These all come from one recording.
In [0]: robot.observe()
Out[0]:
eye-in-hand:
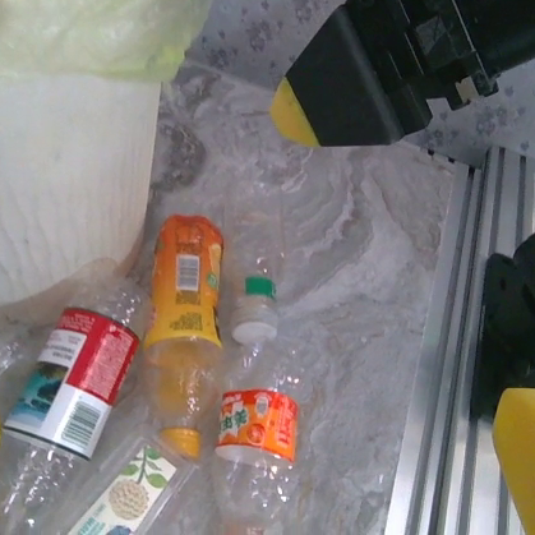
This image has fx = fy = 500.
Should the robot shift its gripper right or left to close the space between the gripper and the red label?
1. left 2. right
1.
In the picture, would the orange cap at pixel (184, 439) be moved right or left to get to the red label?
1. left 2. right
1.
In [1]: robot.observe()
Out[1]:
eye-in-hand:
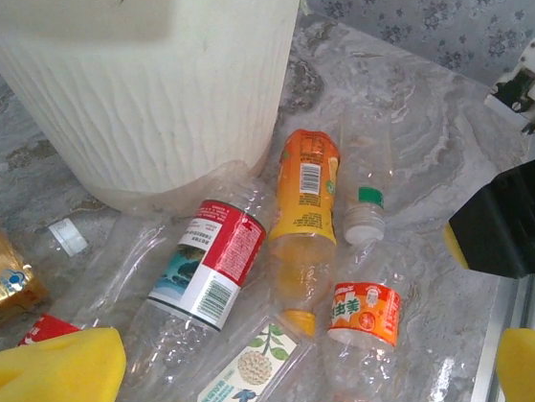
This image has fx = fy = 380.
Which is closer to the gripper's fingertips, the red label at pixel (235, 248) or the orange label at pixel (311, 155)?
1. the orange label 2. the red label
2.
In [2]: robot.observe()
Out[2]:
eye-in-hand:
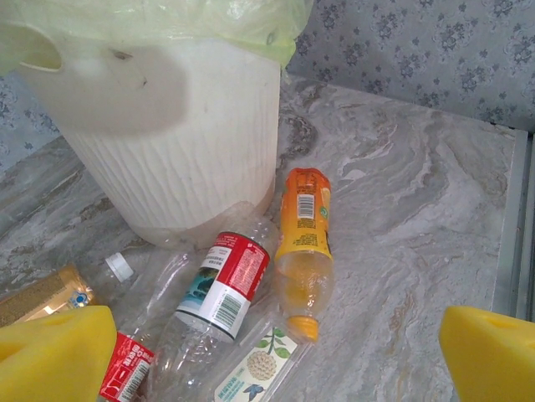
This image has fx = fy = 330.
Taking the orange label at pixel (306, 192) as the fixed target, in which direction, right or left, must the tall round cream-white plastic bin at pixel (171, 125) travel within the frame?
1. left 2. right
2.
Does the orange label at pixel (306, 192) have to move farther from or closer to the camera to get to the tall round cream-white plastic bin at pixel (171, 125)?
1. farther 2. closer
2.
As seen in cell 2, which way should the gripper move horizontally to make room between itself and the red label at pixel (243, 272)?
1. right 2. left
1.
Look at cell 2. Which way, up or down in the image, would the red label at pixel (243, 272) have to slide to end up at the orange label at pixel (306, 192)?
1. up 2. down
1.
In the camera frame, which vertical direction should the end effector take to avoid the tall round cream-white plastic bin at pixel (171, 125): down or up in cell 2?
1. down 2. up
1.
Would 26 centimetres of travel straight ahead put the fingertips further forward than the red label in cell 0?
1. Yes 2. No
1.
